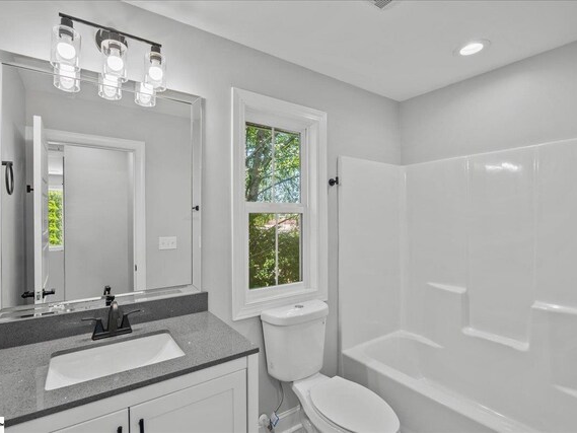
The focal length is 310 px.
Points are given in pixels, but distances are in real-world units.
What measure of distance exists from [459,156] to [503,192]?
1.40ft

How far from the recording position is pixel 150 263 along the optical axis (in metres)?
1.63

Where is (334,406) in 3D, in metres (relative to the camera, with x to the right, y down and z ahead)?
(0.24, 1.02, 1.68)

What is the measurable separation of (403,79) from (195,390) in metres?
2.49

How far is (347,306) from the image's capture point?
7.82ft

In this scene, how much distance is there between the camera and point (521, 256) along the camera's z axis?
2089 millimetres

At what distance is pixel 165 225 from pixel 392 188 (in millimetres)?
1917

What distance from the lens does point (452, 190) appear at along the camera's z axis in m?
2.43

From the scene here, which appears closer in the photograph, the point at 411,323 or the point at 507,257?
the point at 507,257

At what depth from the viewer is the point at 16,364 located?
1.09 meters

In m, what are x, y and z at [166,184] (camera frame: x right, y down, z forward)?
(-0.66, -0.18, 1.68)

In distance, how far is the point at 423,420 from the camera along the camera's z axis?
1817mm

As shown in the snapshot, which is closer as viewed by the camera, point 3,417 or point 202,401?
point 3,417

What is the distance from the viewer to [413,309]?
267 centimetres

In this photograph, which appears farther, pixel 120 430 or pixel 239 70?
pixel 239 70

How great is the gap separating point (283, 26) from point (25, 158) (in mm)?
1446

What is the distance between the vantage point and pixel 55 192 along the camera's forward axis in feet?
4.54

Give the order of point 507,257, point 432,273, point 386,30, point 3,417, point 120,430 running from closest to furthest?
point 3,417 → point 120,430 → point 386,30 → point 507,257 → point 432,273

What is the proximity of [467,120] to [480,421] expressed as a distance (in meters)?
2.03

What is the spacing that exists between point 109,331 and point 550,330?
2476mm

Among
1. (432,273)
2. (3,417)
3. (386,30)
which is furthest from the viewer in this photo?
(432,273)

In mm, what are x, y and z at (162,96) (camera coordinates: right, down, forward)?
(-672, -638, 1639)

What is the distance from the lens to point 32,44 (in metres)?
1.31
